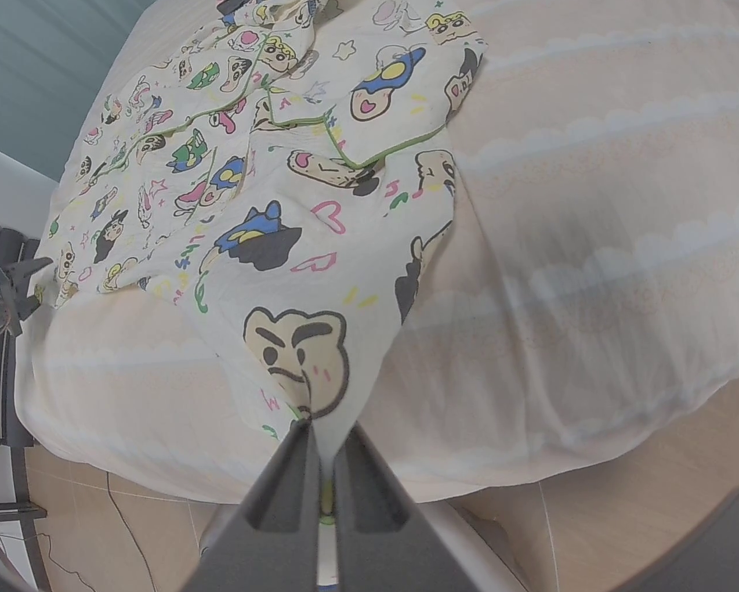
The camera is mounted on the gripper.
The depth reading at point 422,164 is 0.152 metres.
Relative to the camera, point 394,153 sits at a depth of 0.161 metres.
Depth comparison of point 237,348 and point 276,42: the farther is point 276,42.
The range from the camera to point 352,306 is 0.103 metres.
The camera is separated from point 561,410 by 0.131 metres.
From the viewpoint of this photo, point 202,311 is 0.132 metres away.
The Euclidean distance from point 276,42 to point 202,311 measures 0.272 metres.
